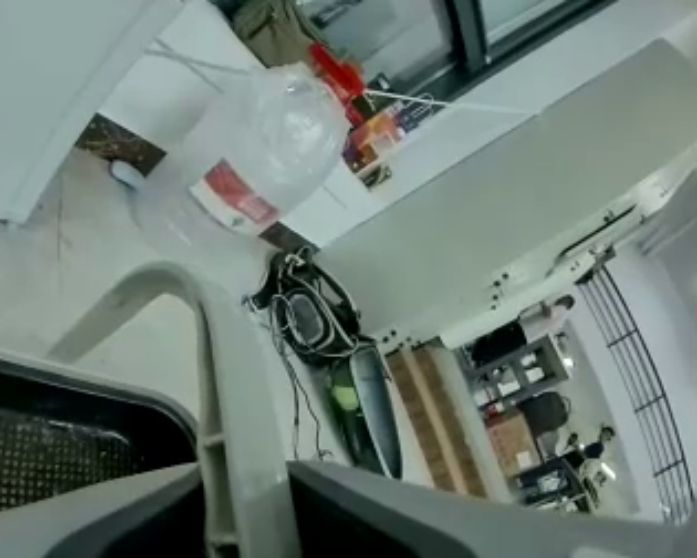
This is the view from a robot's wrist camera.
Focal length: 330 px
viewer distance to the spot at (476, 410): 2.27 m
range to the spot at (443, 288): 1.20 m
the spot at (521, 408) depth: 2.56 m
